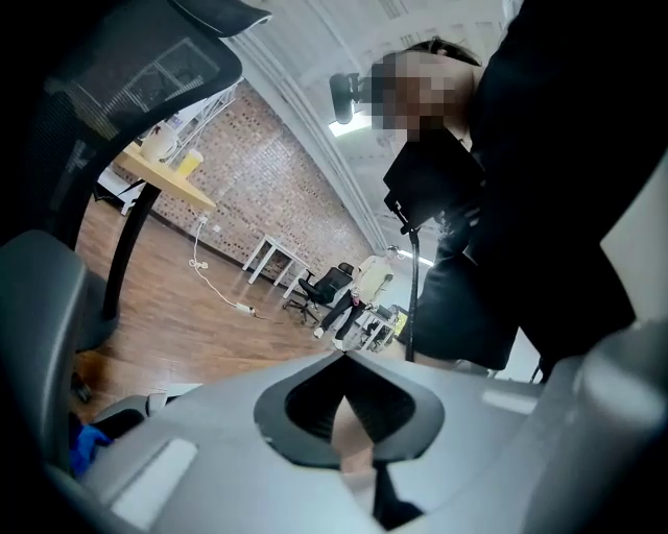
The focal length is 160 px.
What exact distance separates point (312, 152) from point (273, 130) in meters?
0.832

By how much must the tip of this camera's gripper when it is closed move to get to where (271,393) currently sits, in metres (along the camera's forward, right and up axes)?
(-0.054, -0.037, -0.001)

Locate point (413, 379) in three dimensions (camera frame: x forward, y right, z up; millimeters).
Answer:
(65, 38, -54)

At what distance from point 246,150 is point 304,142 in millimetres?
1044

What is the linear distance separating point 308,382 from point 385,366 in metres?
0.044

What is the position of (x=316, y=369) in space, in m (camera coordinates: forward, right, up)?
(0.081, -0.012, -0.056)

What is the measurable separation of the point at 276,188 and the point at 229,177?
78.7 cm

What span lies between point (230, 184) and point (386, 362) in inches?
108.32

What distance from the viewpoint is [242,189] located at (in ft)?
6.673

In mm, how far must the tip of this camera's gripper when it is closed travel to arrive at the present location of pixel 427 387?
63

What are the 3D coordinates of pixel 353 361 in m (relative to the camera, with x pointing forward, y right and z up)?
(0.093, 0.010, -0.058)

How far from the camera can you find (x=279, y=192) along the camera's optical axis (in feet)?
8.121

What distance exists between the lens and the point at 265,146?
1.936 m

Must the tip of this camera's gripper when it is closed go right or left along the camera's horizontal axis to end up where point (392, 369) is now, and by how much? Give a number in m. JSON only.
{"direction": "right", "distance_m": 0.022}

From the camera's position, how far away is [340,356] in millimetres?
97

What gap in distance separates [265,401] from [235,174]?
2.760m

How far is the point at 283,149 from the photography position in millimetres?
2151

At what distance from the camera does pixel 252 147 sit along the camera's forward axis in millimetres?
1815

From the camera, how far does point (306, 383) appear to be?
69 millimetres

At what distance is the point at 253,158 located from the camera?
1907 mm

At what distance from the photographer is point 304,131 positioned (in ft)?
7.218
